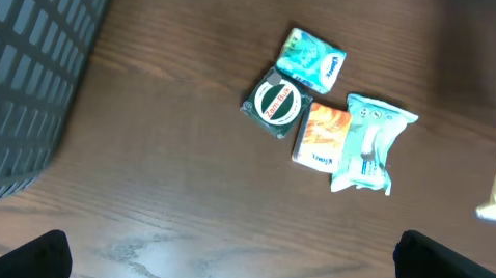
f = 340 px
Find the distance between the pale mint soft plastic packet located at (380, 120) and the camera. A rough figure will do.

Roughly 16 inches.

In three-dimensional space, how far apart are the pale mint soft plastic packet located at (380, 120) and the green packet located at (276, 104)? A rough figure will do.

Roughly 5 inches.

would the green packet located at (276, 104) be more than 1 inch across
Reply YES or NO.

YES.

